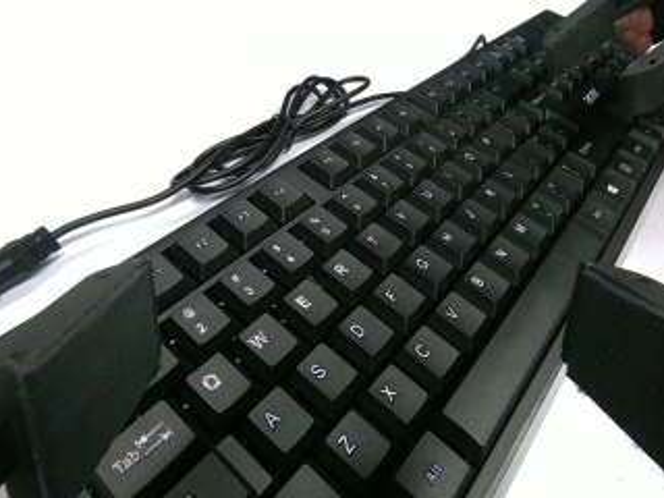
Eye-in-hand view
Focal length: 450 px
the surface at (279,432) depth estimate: 0.118m
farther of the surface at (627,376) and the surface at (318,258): The surface at (318,258)
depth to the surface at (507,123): 0.234m
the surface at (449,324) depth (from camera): 0.149m
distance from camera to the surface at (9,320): 0.148m
